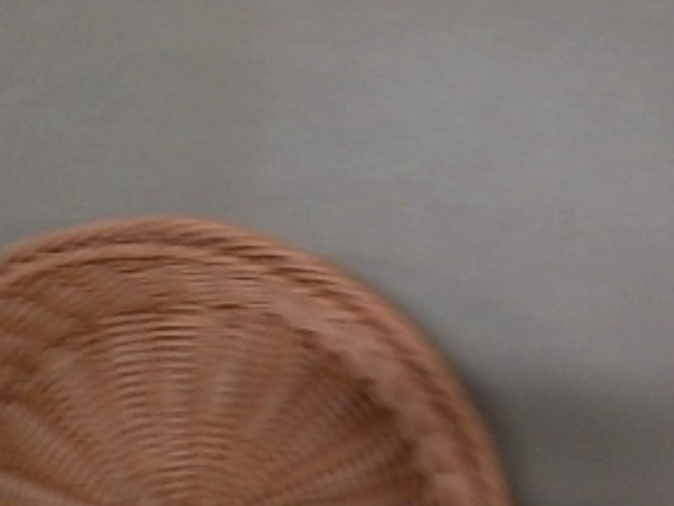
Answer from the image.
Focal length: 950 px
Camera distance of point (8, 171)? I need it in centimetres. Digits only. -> 46.9
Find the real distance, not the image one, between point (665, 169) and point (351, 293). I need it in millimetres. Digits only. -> 153
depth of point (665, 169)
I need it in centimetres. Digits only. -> 41.2
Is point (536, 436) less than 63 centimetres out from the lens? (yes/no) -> Yes.
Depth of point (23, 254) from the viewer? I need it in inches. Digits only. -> 16.3
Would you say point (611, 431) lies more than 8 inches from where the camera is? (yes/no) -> Yes.
